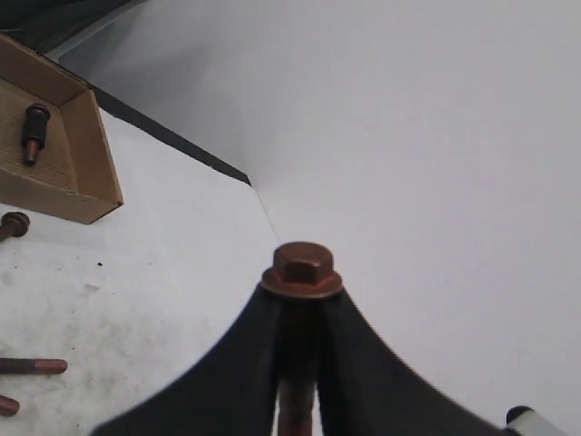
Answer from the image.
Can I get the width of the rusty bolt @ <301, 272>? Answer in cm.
1.7

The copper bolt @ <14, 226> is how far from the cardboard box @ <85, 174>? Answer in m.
0.114

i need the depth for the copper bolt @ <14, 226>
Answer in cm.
33.8

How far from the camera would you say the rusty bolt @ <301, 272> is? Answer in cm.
10.8

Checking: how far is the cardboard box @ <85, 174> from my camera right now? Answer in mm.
443

